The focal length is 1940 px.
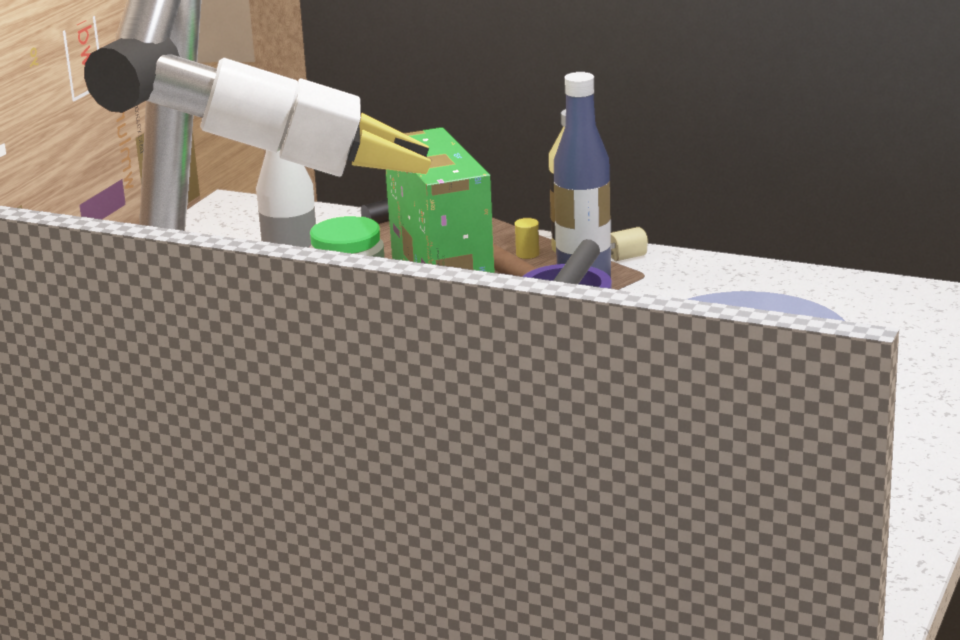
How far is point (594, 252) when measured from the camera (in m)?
1.905

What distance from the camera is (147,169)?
187.9 cm

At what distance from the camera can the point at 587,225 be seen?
208.0 centimetres

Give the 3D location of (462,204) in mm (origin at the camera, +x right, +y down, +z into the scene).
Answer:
(-17, -110, 1850)

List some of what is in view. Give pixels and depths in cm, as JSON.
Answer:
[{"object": "cylinder", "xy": [527, 238], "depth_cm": 218.1}]

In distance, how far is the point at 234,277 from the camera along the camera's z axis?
1.337m

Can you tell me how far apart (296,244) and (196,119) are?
3.012 metres

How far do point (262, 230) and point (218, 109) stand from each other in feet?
1.208

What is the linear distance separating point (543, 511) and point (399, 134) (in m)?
0.560

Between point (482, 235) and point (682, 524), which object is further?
point (482, 235)

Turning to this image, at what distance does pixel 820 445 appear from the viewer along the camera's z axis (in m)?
1.201

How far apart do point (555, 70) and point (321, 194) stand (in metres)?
0.417

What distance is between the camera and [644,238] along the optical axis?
2169 mm

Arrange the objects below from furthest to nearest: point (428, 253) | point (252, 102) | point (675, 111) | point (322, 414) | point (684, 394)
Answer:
point (675, 111) > point (428, 253) > point (252, 102) > point (322, 414) > point (684, 394)

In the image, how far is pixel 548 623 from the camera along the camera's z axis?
134.7 centimetres

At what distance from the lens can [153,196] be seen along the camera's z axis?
1.888 meters

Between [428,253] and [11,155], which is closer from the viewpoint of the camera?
[428,253]

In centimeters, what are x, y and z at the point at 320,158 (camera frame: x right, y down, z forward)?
(-14.1, -14.3, 171.1)
